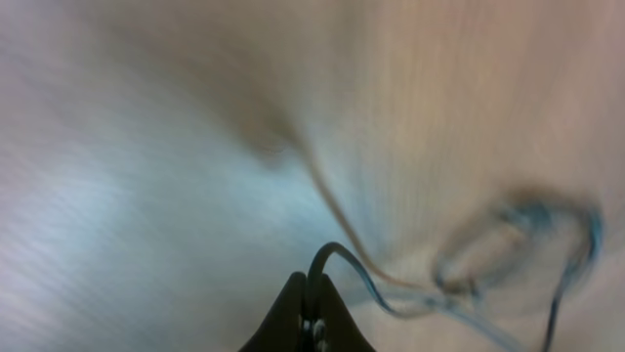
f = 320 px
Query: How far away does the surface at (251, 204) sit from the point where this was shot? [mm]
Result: Its depth is about 110 millimetres.
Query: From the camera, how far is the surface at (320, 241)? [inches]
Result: 5.3 inches or so.
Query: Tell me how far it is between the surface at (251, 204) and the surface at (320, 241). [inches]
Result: That's roughly 1.5 inches.
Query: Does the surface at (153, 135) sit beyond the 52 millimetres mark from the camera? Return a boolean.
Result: true
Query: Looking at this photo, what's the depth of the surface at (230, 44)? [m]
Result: The surface at (230, 44) sits about 0.074 metres away.
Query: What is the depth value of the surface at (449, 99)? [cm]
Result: The camera is 10.1 centimetres from the surface at (449, 99).
